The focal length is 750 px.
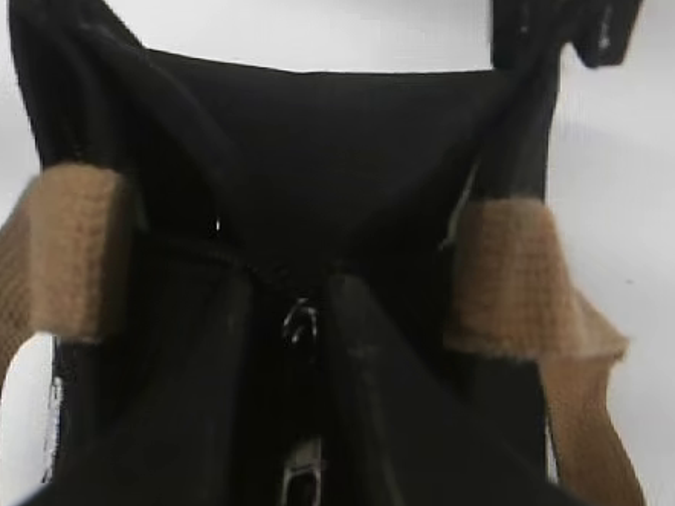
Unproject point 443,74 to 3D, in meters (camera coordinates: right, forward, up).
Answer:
(0.037, 0.256, 0.062)

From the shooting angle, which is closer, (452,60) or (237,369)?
(237,369)

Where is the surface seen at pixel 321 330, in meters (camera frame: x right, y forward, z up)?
(-0.003, 0.121, -0.012)

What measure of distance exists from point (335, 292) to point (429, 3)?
21.7 centimetres

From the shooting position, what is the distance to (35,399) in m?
0.290

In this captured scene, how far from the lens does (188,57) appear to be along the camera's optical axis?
0.272m

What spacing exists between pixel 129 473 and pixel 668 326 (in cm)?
27.2

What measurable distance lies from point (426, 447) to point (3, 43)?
0.277 m

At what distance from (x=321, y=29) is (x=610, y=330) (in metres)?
0.161

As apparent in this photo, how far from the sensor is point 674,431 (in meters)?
0.299

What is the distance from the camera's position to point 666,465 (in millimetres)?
299

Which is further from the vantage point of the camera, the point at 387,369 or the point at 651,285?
the point at 651,285

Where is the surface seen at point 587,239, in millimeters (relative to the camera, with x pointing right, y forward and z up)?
(97, 299, 6)

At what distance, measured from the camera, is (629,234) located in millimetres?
300

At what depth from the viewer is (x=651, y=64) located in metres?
0.300

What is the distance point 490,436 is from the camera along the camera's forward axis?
0.081 m

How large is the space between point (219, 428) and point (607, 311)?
24.9cm

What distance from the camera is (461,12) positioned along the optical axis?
29.7 cm

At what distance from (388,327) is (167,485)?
0.041 m

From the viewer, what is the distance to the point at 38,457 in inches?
11.42
